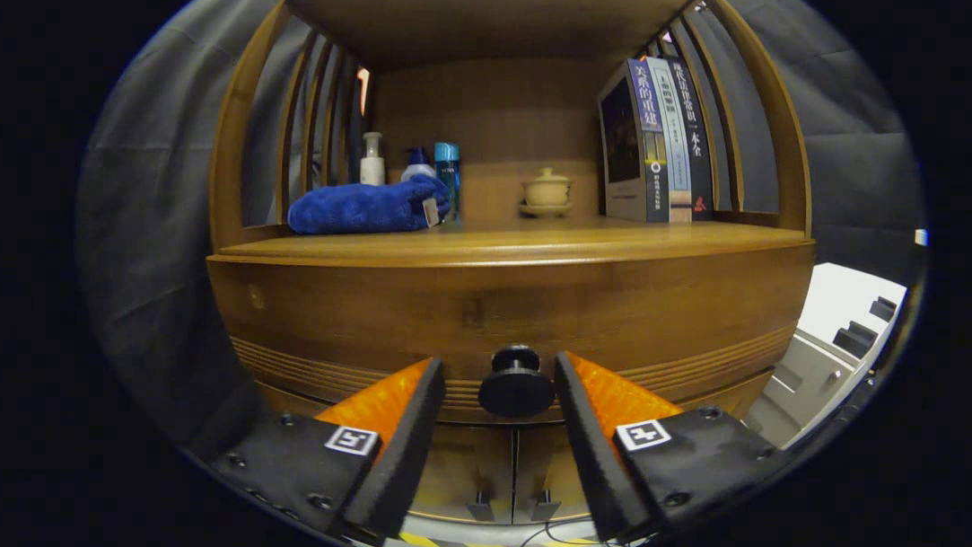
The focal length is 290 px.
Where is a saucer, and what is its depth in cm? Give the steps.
Position in the image: (540, 210)
Endpoints: (520, 210), (570, 209)
Apparent size = sqrt((570 - 520)^2 + (210 - 209)^2) = 50 px
Physical size ≈ 7.9 cm
Distance = focal length * physical size / apparent size = 290 * 7.9 / 50 = 45.8 cm
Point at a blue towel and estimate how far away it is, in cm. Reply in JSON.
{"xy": [349, 207], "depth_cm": 29.6}
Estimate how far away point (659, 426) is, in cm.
6.4
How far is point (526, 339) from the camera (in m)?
0.164
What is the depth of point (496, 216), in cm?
54.0
